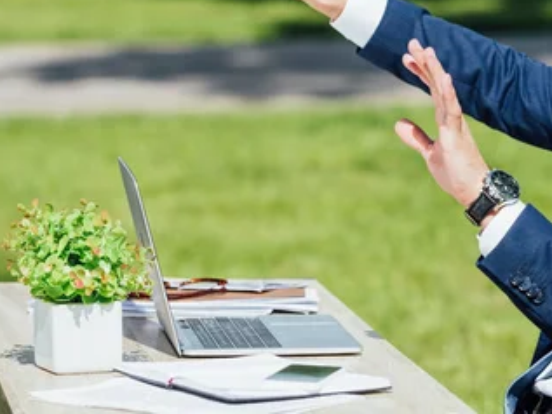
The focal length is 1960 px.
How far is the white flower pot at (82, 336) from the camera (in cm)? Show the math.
Opposite edges: (32, 336), (122, 336)
Physical size ~ 15.9 cm
Size in the image = 122 - 32 = 90 px
Distance from the camera = focal length * physical size / size in the image = 1960 * 15.9 / 90 = 346.3 cm
